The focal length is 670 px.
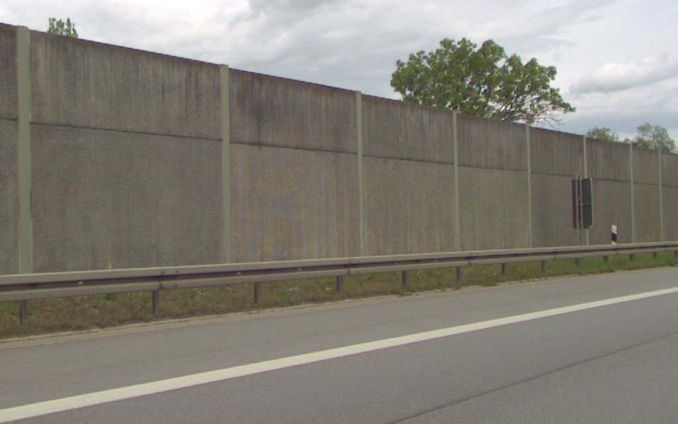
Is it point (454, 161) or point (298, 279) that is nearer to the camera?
point (298, 279)

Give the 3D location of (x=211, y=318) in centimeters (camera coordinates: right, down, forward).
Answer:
(-186, 149, 960)

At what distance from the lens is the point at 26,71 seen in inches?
381

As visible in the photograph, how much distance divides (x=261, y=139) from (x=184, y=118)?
6.16 feet

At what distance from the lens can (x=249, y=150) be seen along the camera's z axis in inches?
515

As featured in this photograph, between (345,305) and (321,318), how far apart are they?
5.01 ft

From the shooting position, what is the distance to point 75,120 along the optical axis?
10.3 metres

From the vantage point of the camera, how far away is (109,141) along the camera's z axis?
422 inches

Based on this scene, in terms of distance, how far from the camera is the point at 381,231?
16.1 metres

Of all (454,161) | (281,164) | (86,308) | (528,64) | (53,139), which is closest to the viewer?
(86,308)

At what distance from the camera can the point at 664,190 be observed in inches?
1162

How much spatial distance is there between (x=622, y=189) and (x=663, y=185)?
13.4 feet

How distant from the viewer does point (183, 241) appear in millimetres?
11811

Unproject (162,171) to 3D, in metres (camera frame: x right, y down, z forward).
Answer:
(-3.12, -0.68, 11.52)

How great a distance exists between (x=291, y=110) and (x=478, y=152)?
23.6 ft

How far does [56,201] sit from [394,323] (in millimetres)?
5433

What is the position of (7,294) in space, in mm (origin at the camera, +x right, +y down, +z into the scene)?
(-3878, 933, 7378)

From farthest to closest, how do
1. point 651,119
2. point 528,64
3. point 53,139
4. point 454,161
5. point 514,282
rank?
point 651,119, point 528,64, point 454,161, point 514,282, point 53,139

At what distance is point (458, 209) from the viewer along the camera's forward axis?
60.6ft

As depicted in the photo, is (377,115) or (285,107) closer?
(285,107)

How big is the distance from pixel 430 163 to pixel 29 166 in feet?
34.8

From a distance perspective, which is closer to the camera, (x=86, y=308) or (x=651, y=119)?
(x=86, y=308)

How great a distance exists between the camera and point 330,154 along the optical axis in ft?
48.7
